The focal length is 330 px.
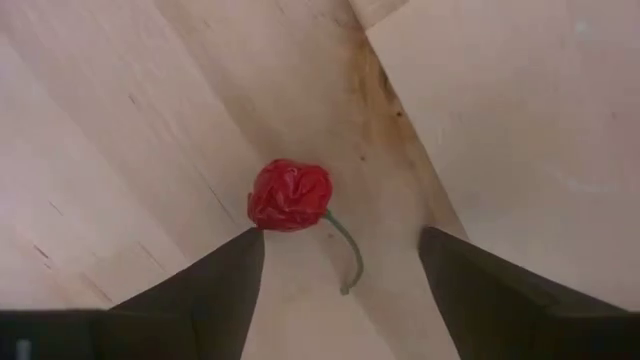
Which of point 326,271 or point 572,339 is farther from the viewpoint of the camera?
point 326,271

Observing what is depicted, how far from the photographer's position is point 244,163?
0.333ft

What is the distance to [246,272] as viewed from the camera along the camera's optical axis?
0.278ft

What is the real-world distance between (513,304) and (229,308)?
6.1 cm

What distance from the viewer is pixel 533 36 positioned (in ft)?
0.271

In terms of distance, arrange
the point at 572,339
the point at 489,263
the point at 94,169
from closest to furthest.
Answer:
1. the point at 572,339
2. the point at 489,263
3. the point at 94,169

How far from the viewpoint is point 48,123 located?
10.1cm

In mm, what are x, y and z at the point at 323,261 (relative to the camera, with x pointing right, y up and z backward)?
(2, -28, -113)

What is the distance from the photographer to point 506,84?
87mm

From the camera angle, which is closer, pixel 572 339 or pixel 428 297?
pixel 572 339

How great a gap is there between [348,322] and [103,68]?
11.7 cm

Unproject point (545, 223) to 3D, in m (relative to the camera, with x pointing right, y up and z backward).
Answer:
(0.072, -0.013, -0.102)

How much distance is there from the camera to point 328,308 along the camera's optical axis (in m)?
0.121

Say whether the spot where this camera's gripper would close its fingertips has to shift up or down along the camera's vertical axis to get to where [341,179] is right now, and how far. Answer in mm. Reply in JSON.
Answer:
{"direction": "up", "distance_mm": 19}

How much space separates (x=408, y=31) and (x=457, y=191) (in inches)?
1.93

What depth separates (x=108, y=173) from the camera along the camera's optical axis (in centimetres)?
10.6

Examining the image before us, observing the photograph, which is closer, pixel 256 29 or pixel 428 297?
pixel 256 29

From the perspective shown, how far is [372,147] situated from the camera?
97 mm

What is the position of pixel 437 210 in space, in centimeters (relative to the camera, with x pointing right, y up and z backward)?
(3.8, -0.9, -10.3)

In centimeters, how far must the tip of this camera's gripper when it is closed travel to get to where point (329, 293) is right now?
2.5

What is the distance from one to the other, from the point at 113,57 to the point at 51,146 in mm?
39

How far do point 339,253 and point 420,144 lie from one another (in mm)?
45

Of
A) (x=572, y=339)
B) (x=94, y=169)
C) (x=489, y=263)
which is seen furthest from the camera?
(x=94, y=169)

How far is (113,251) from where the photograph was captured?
4.67 inches

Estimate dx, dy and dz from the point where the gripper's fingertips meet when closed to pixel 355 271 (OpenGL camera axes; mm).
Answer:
(3, -13, -5)

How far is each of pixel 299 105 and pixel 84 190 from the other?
0.080 meters

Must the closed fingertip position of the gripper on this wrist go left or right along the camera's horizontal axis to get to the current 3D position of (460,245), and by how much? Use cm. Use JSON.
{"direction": "right", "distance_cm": 2.9}
